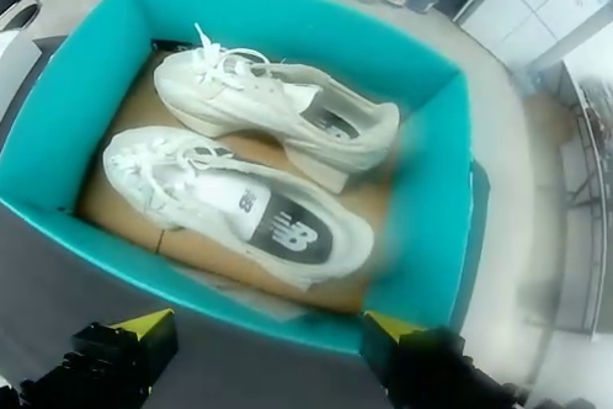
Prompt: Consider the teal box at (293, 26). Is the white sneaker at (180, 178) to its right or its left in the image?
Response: left

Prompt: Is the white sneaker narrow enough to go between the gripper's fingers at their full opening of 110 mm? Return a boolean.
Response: True

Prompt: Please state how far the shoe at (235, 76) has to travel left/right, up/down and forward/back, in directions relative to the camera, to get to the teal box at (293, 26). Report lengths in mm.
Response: right by 57, then up by 75, then forward by 9

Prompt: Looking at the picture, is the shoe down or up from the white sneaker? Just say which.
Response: up

